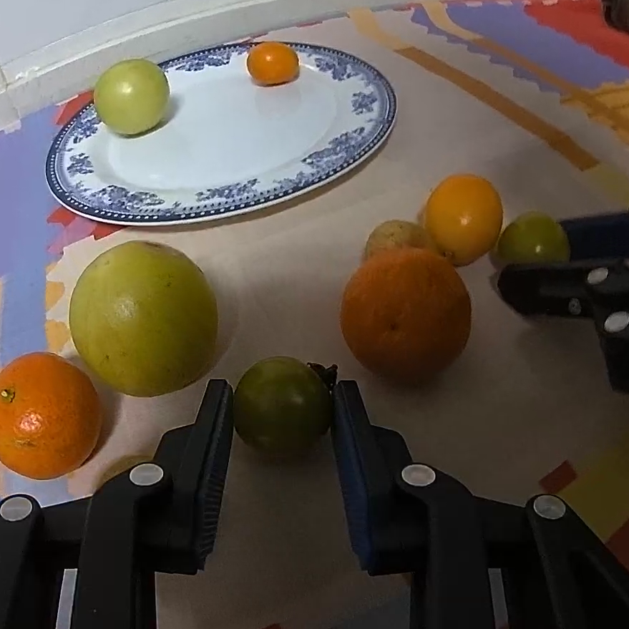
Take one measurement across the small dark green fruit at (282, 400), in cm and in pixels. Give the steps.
Actual size ~ 2.7 cm
Endpoints: (282, 356), (282, 456)
Size in pixels = 456 - 356 = 100 px
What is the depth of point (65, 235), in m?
0.211
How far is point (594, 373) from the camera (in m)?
0.127
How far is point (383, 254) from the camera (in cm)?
13.2
